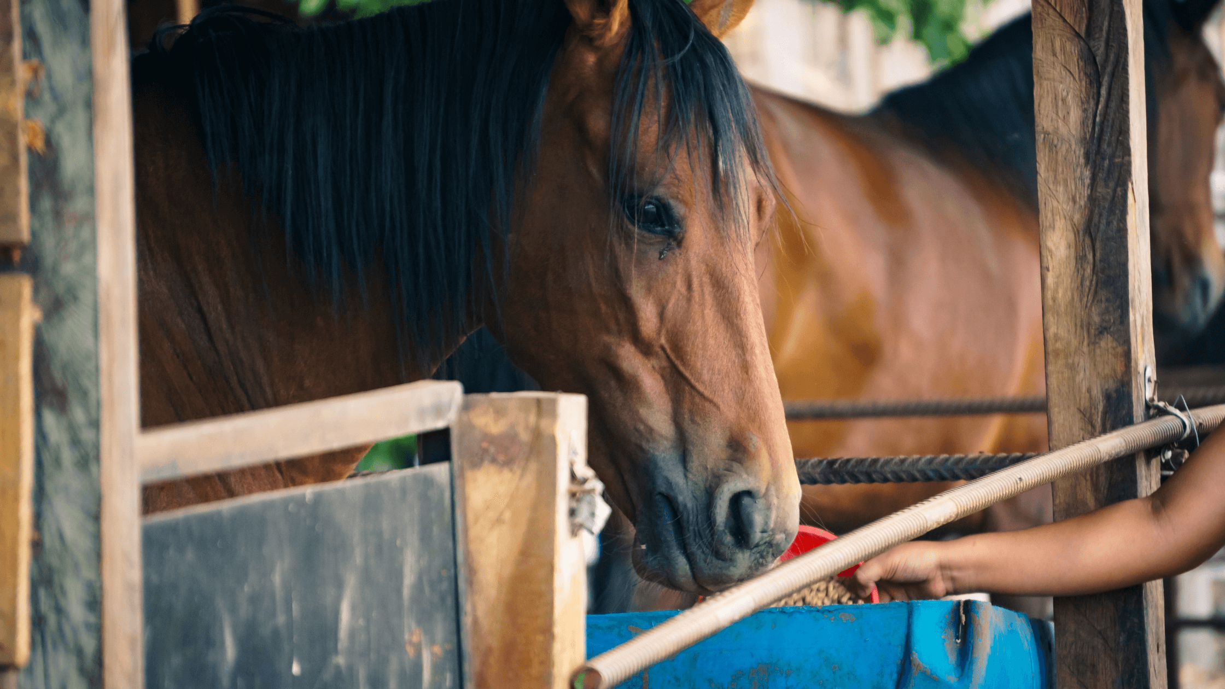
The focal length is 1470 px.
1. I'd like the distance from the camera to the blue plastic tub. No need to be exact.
It's roughly 1.6 meters from the lens.
